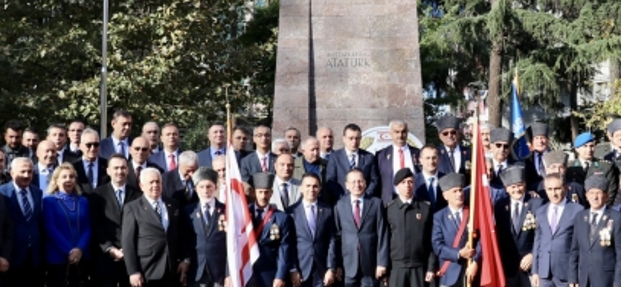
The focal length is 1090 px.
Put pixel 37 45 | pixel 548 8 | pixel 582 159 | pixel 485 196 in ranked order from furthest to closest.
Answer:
pixel 548 8 → pixel 37 45 → pixel 582 159 → pixel 485 196

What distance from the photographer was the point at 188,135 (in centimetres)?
2726

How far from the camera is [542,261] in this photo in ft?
29.7

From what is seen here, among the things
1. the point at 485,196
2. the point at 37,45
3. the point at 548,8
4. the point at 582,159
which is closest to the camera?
the point at 485,196

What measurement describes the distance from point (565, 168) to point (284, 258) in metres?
2.66

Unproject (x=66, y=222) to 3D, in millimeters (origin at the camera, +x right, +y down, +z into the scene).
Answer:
(-2018, 646, 9198)

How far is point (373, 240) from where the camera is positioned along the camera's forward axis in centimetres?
924

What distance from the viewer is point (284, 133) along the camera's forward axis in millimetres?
11821

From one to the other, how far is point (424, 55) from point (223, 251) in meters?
23.0

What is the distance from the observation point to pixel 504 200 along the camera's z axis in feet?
31.1

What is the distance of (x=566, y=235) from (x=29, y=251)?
440 centimetres

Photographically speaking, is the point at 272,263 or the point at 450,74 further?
the point at 450,74

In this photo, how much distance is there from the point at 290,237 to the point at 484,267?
5.40 ft

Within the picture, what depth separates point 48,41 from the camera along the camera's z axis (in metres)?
23.5

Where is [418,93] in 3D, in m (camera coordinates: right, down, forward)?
(1.24, -0.57, 12.39)

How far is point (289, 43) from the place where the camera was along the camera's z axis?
41.6ft

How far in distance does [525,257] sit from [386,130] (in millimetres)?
3328

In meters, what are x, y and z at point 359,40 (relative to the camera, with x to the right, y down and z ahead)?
(0.57, -1.20, 12.64)

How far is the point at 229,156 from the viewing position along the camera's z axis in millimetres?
8976

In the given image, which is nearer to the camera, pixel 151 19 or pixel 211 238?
pixel 211 238

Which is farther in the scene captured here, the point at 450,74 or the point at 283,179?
the point at 450,74

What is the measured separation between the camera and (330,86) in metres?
12.6

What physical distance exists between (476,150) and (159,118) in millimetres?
16166
